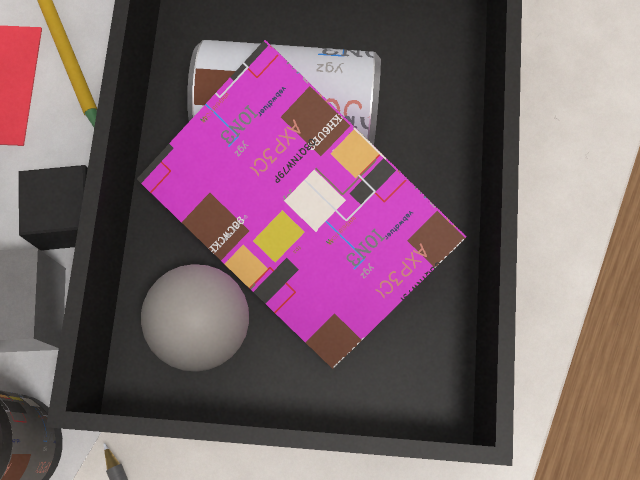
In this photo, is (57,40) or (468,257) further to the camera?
(57,40)

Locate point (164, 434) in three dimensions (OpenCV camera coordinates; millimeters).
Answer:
(-87, 108, 452)

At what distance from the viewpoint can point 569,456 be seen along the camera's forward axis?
1.167 meters

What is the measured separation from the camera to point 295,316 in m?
0.515

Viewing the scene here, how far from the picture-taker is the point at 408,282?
0.507 metres

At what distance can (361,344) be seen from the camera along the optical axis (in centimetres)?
53.6

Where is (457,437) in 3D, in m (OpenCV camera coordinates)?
(0.088, 0.127, 0.521)

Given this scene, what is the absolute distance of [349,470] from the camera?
0.520 metres

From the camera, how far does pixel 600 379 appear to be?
1.194 meters

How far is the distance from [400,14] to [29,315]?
1.094 feet

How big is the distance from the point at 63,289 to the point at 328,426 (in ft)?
0.655

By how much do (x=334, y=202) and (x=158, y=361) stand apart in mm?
158

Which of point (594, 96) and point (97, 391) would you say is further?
point (594, 96)

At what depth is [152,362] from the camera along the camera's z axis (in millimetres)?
534

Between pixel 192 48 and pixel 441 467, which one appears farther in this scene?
pixel 192 48

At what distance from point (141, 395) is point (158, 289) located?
8.4 cm

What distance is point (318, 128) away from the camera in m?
0.500
